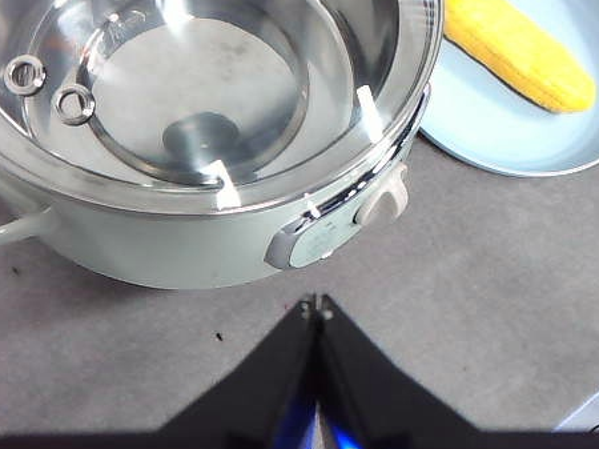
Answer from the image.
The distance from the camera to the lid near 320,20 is 37.3 centimetres.
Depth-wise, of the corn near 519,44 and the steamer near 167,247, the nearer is the steamer.
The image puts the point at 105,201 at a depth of 24.3 centimetres.
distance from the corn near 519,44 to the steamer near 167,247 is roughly 29.1 centimetres
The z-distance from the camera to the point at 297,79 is 37.9 centimetres.
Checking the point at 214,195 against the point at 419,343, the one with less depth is the point at 214,195.
